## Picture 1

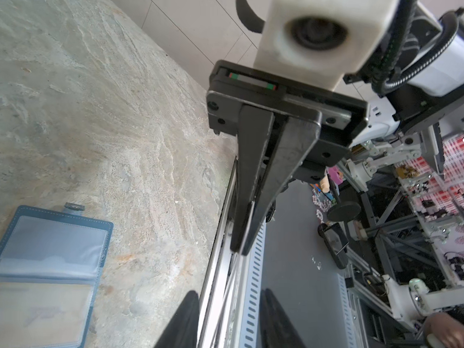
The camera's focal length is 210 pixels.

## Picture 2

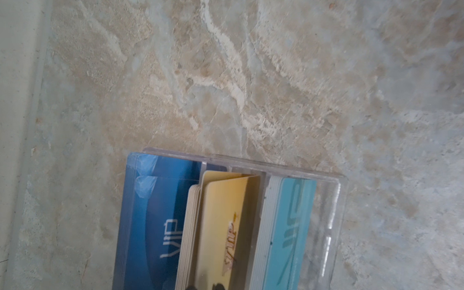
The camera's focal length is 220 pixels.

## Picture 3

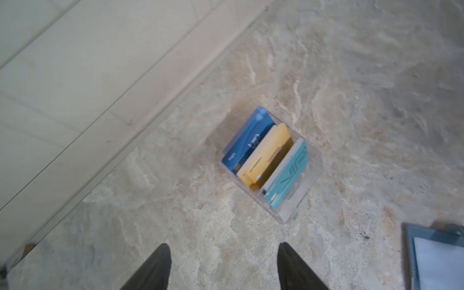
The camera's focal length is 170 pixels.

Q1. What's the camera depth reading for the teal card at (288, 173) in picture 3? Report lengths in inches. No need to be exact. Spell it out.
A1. Ten inches

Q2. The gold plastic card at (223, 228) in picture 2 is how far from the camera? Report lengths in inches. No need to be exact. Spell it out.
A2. Four inches

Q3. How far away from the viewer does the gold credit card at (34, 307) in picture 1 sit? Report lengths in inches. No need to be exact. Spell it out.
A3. Eight inches

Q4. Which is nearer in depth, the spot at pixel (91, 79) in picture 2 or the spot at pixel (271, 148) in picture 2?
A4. The spot at pixel (271, 148) in picture 2

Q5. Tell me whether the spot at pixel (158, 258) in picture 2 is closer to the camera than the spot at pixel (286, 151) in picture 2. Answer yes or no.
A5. Yes

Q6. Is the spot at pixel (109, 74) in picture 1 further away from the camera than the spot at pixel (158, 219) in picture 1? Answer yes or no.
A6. Yes

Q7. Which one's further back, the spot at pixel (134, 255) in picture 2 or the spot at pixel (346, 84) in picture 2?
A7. The spot at pixel (346, 84) in picture 2

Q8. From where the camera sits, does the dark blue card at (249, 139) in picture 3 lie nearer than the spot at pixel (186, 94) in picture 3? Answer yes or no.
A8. Yes

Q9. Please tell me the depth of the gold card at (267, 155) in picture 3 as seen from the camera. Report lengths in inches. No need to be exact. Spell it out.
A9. Ten inches

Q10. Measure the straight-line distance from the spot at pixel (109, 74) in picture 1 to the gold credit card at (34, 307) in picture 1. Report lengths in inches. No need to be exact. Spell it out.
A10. Sixteen inches

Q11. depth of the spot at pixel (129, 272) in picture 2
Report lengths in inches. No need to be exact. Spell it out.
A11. Four inches

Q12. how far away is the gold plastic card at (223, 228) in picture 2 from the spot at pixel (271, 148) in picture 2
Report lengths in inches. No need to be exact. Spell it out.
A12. Three inches

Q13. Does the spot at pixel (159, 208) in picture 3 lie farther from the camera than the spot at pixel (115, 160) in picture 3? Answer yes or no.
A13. No

